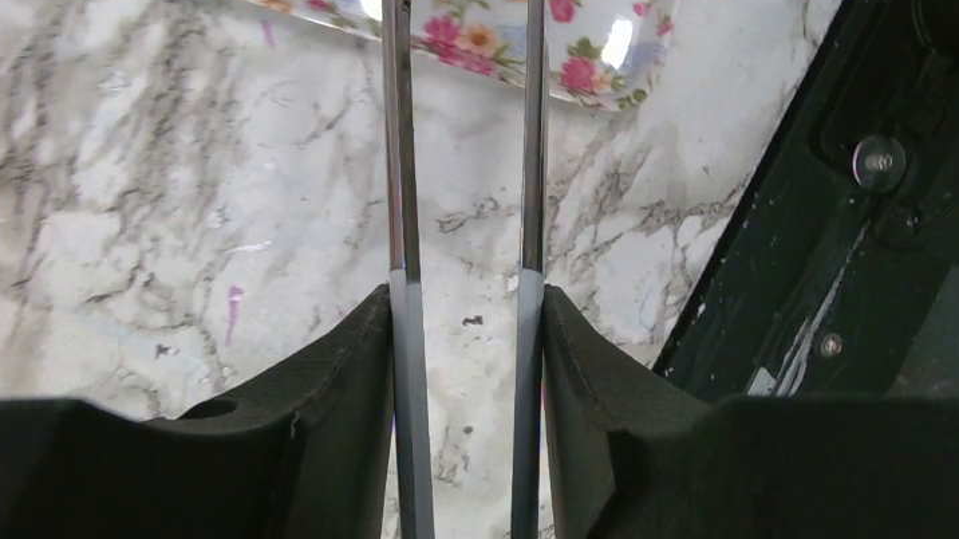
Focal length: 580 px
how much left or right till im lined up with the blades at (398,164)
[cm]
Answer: 1.6 cm to the left
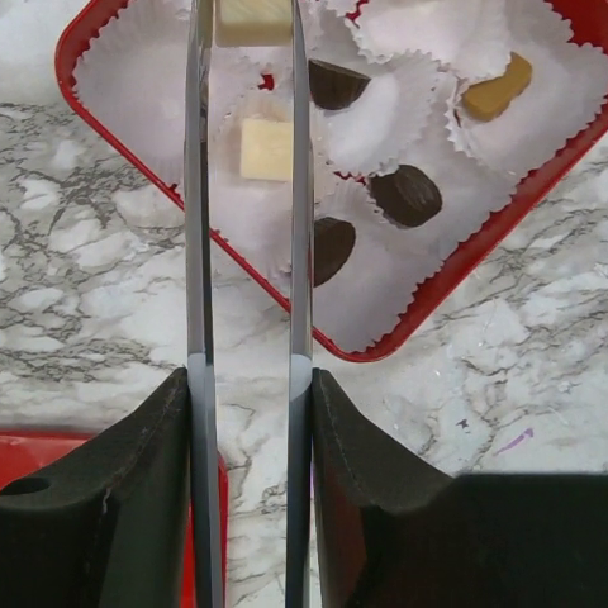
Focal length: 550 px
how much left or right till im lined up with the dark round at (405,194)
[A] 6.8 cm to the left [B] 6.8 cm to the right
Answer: B
